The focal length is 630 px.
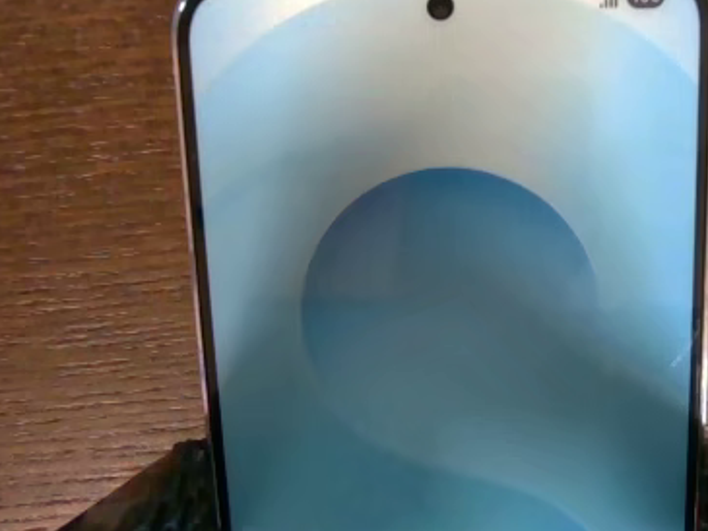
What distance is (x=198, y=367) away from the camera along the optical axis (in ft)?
0.339

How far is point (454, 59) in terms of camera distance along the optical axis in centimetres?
8.0

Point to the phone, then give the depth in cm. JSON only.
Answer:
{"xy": [445, 293], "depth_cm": 8.5}

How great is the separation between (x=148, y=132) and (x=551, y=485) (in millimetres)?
79

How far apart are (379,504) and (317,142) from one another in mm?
52

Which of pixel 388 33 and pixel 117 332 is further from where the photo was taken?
pixel 117 332

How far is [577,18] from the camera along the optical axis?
76 mm

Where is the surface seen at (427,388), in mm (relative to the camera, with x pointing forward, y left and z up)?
(88, -11, -17)

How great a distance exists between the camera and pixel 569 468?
87 millimetres

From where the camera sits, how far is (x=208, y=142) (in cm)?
8.7

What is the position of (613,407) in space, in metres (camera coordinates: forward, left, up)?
(0.084, -0.037, -0.020)

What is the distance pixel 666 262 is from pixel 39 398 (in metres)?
0.098

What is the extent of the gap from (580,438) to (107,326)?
0.242ft

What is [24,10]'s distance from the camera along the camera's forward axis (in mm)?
99

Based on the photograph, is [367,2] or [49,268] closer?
[367,2]

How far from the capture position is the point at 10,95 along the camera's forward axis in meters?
0.101

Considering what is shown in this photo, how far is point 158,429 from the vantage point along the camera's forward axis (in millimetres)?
106
